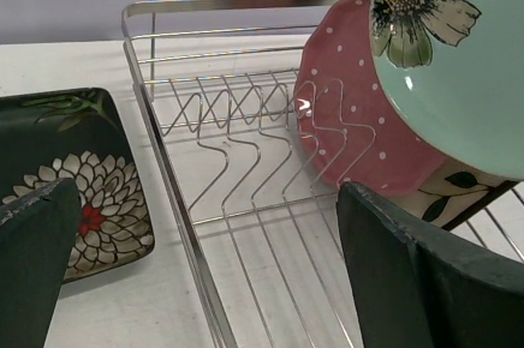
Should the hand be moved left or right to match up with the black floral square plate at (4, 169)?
Left
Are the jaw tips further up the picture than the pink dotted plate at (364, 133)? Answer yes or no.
No
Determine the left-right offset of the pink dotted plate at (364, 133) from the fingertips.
Right 13.6 centimeters
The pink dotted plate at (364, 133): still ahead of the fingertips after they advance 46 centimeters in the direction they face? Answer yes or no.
No
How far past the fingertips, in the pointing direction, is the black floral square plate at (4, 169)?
15.6 centimeters
